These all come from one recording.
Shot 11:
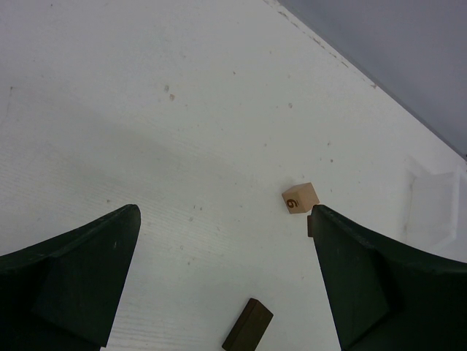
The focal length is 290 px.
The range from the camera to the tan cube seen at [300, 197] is 357 mm.
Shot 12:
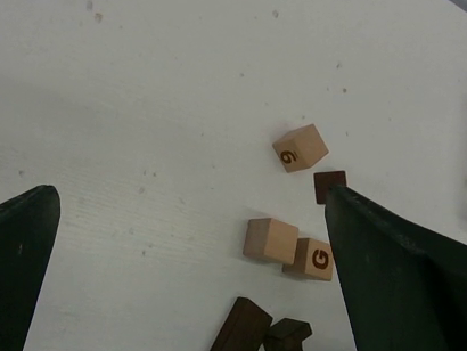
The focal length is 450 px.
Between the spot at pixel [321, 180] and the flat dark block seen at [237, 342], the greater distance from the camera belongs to the spot at pixel [321, 180].
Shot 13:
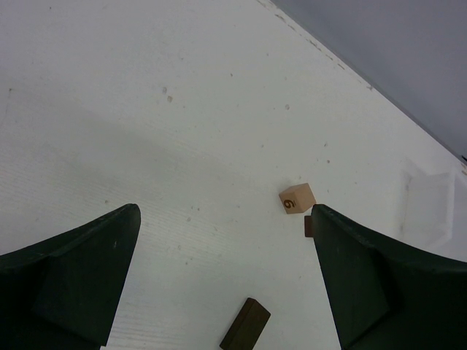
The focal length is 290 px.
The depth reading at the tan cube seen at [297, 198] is 360 mm.
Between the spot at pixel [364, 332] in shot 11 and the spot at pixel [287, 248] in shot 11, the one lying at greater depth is the spot at pixel [287, 248] in shot 11.
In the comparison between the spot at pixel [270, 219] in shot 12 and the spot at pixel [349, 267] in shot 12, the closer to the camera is the spot at pixel [349, 267] in shot 12.
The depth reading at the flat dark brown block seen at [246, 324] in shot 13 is 306 mm.
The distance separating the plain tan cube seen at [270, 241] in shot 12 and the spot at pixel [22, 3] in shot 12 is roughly 254 mm.
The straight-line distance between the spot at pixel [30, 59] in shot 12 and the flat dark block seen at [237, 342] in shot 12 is 254 mm.
